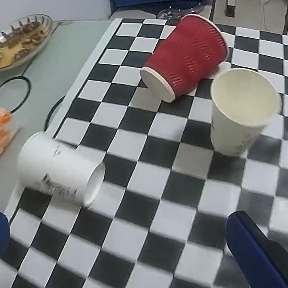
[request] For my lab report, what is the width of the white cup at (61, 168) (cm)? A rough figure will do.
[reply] The white cup at (61, 168): about 6 centimeters.
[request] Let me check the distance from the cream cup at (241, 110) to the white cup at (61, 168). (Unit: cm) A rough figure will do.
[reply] Straight line: 20 centimeters.
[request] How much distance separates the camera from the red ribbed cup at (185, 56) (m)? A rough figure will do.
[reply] The depth is 0.32 meters.
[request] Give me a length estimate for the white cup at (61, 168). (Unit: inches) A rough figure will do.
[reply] I'd guess 4 inches.
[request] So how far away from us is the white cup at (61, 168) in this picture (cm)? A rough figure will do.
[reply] The white cup at (61, 168) sits about 29 centimeters away.
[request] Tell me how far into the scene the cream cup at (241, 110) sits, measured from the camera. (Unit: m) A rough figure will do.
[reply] Somewhere near 0.25 meters.
